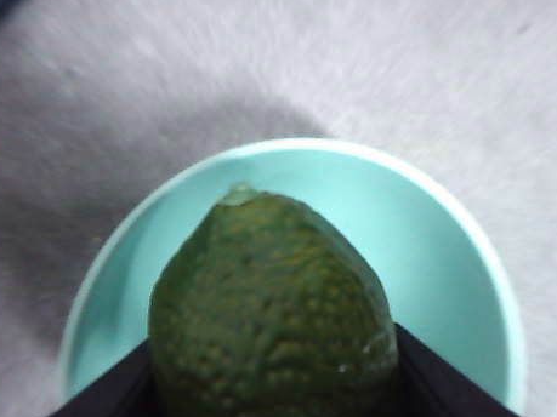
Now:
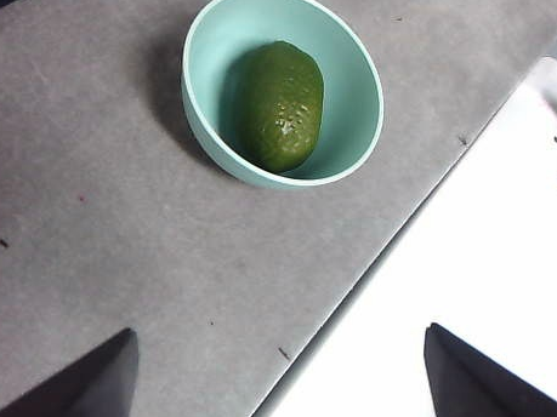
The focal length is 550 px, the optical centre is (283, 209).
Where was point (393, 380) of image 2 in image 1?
out of view
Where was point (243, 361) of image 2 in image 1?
out of view
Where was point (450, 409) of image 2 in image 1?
on the gripper
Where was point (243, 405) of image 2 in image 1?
out of view
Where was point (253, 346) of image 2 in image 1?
out of view
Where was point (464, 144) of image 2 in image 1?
out of view
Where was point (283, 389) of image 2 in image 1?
out of view
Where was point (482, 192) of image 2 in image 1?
out of view
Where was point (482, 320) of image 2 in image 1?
out of view
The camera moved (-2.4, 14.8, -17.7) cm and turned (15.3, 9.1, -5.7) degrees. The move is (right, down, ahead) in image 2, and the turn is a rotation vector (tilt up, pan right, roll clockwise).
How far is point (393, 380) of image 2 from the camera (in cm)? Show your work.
In image 1: out of view, so can't triangulate
Estimated depth ~ 34.0 cm
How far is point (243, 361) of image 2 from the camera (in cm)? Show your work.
In image 1: out of view, so can't triangulate
Estimated depth ~ 30.6 cm
